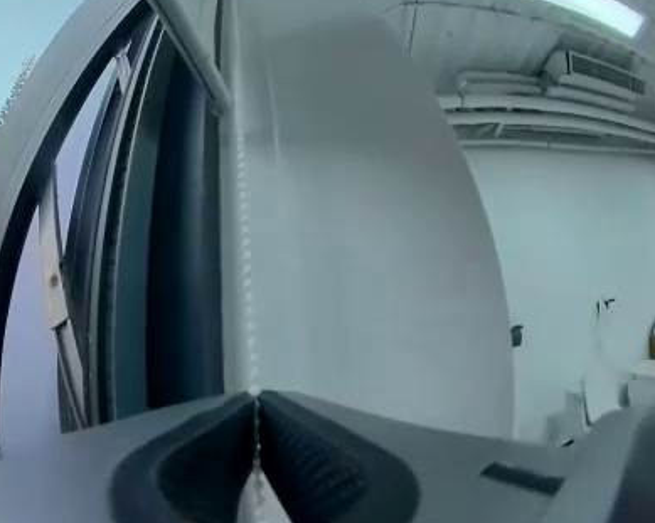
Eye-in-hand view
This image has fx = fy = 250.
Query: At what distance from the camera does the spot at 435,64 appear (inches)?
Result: approx. 61 inches
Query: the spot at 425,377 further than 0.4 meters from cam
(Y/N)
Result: N
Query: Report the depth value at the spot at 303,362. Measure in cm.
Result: approx. 19 centimeters
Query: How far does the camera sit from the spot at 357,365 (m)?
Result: approx. 0.19 meters
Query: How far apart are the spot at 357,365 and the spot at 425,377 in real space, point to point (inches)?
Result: approx. 2 inches
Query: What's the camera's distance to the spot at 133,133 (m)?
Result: approx. 0.14 meters
